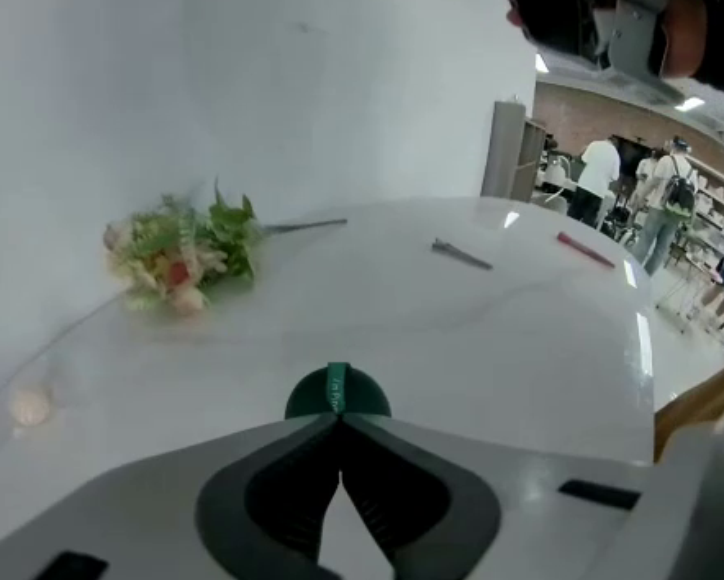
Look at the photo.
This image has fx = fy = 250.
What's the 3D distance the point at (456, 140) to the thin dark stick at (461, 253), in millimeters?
611 millimeters
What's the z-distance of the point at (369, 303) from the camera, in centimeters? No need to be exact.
25 centimeters
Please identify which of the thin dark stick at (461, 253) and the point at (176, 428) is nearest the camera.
the point at (176, 428)
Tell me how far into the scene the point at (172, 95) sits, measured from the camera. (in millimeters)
198 millimeters
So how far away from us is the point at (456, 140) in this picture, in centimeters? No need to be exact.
72 centimeters
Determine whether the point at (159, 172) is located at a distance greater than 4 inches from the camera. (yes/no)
yes
